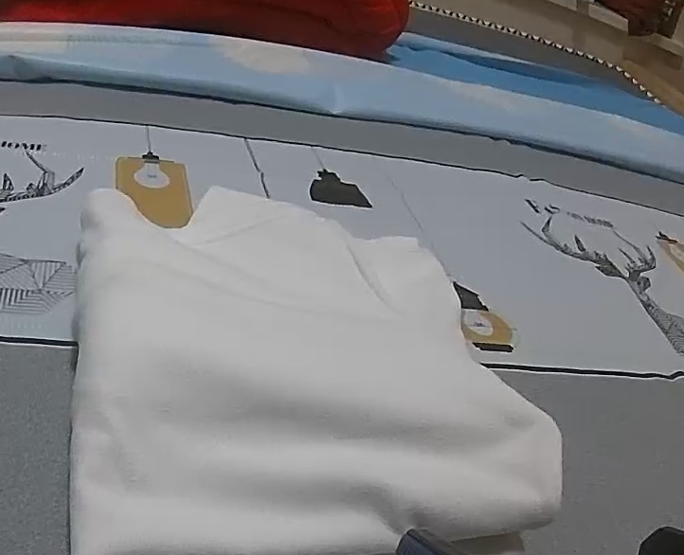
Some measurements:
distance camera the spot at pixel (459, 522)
about 0.313 metres

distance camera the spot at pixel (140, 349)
about 0.319 metres

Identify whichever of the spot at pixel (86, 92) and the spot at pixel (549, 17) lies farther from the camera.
the spot at pixel (549, 17)

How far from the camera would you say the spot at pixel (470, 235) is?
about 0.637 metres

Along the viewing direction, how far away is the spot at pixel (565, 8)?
about 1.551 metres

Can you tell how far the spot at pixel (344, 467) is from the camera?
about 0.314 metres

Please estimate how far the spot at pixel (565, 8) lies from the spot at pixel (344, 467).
about 1.538 metres

